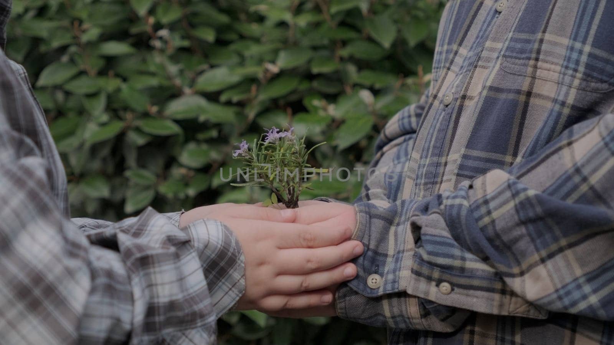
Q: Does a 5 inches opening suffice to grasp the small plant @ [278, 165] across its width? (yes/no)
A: yes
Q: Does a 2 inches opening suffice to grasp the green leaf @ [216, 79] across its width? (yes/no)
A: yes
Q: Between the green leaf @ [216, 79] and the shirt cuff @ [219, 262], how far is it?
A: 24 inches
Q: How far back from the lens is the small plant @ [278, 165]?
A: 28 inches
